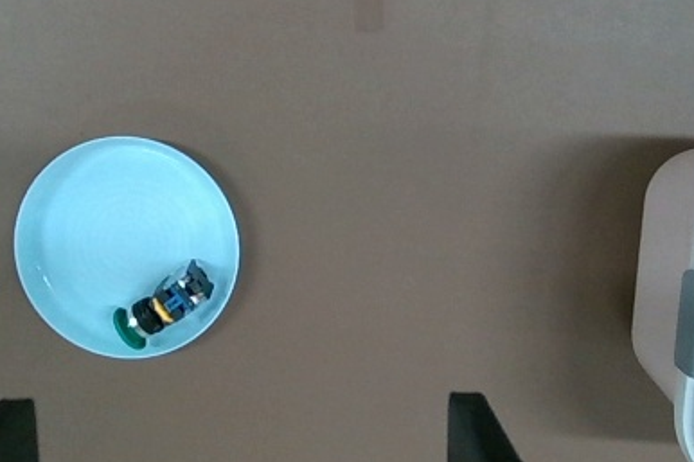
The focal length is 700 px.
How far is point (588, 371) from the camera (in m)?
0.582
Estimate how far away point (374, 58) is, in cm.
55.7
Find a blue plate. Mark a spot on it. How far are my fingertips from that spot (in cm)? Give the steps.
Where the fingertips would meet: at (247, 409), depth ~ 16.4 cm
Blue plate: at (124, 209), depth ~ 57.5 cm
Ahead = object depth - fingertip depth = 57.5 - 16.4 = 41.1 cm
Right of the fingertips ~ -12.7 cm
Down from the fingertips ~ -1.0 cm
Total distance = sqrt(ahead**2 + right**2 + down**2) = sqrt(41.1**2 + (-12.7)**2 + (-1.0)**2) = 43.0 cm
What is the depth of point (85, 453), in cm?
60.6
